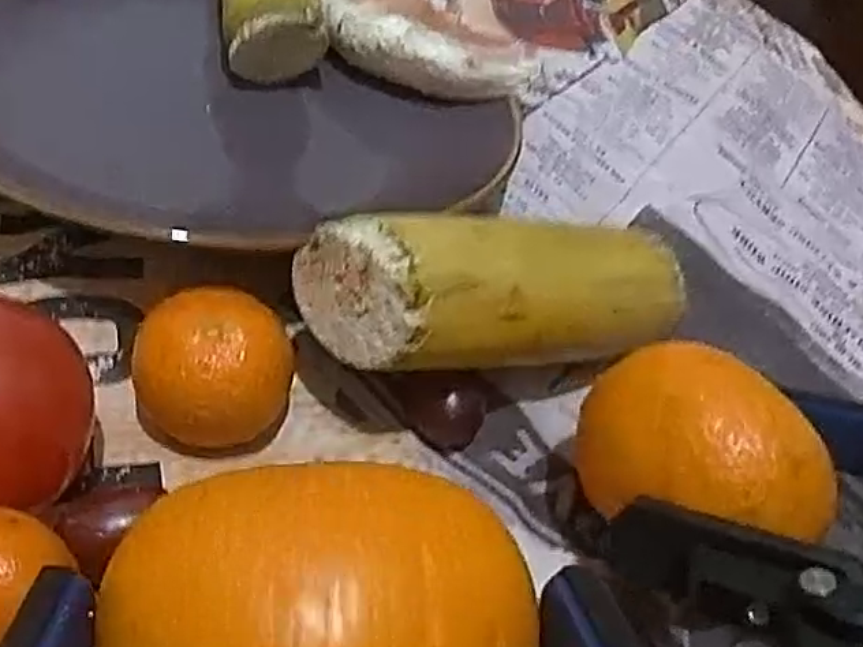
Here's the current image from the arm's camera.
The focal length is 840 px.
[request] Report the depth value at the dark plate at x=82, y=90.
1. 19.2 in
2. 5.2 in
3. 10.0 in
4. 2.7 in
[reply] 3
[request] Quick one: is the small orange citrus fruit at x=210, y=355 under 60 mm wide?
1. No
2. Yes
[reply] 2
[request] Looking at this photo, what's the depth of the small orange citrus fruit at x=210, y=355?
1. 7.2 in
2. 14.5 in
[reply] 1
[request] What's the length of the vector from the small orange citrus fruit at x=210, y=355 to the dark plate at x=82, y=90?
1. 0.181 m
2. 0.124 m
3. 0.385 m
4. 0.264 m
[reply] 2
